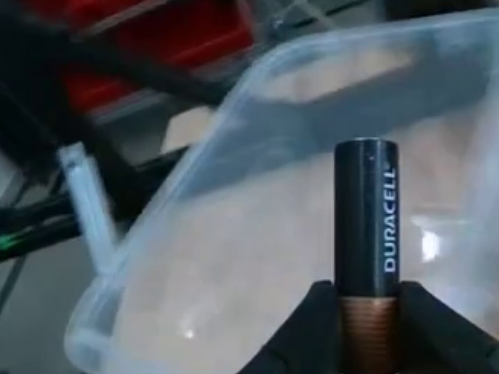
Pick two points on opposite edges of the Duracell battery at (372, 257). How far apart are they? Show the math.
Actual span ≈ 1.3 cm
Opposite edges: (334, 257), (399, 257)
Span in pixels = 399 − 334 = 65 px
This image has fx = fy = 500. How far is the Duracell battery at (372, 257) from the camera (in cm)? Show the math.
Distance = focal length × actual span ÷ span in pixels = 500 × 1.3 ÷ 65 = 10.0 cm
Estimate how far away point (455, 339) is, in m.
0.077
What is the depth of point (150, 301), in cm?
46.6
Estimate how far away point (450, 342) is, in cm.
7.5
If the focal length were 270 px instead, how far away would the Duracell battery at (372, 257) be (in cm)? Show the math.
Distance = focal length × actual span ÷ span in pixels = 270 × 1.3 ÷ 65 = 5.4 cm
